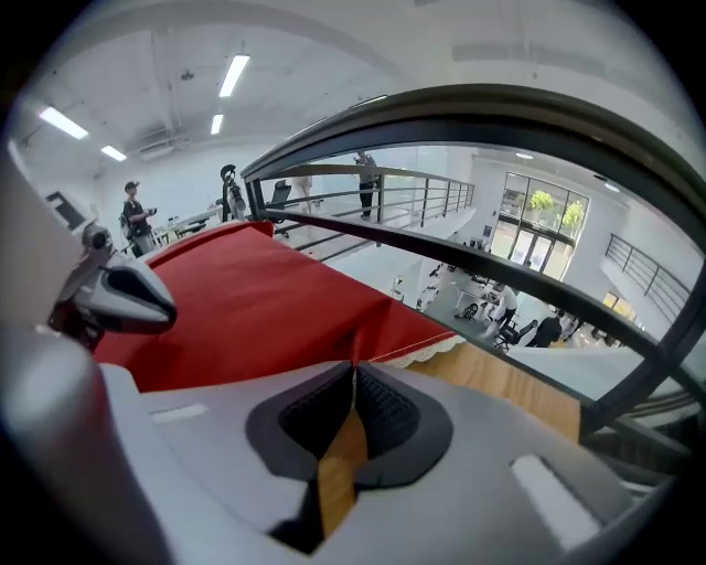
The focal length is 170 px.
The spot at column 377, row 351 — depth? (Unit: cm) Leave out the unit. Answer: 14.4
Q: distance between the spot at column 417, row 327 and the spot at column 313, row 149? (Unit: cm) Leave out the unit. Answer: 41.2
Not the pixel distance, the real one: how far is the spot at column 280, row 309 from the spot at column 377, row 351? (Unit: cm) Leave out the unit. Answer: 12.5
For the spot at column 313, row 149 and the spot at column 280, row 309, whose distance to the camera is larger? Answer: spot at column 313, row 149
